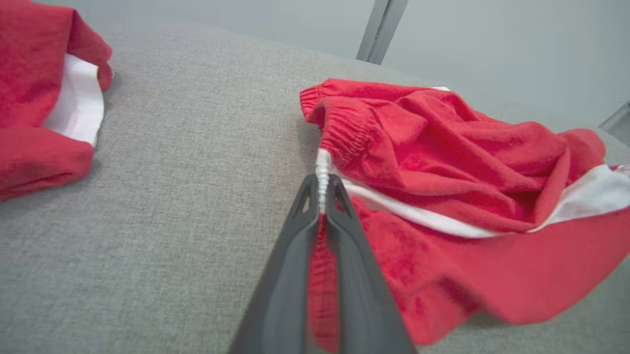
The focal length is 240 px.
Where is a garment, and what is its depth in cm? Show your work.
Pixel: (480, 170)
Opposite edges: (439, 90), (549, 317)
Size in the image = √((549 - 439)² + (317 - 90)²) = 252 px
True size ≈ 16.4 cm
Depth = focal length · true size / size in the image = 240 · 16.4 / 252 = 15.6 cm
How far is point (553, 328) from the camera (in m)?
0.142
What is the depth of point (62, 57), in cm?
14.0
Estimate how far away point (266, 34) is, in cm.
59.3
